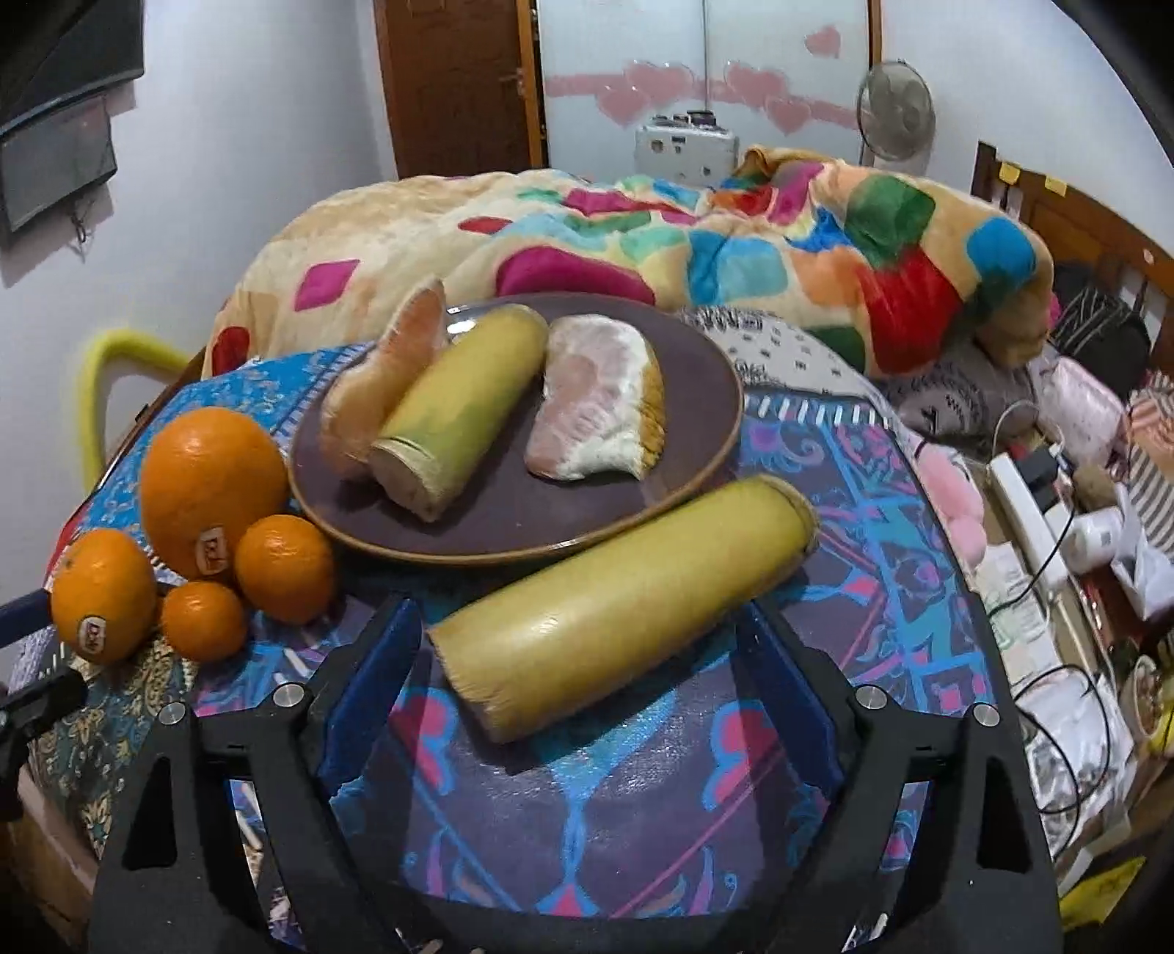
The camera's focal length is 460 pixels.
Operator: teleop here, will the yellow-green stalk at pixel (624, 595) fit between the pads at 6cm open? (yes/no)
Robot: Yes.
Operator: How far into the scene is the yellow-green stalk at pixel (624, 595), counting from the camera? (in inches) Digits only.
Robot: 3.9
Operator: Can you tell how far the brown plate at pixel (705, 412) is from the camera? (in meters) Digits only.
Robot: 0.167
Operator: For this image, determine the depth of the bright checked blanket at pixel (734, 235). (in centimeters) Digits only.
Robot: 48.5
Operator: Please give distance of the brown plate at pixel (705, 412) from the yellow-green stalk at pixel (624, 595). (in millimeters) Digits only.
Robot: 94
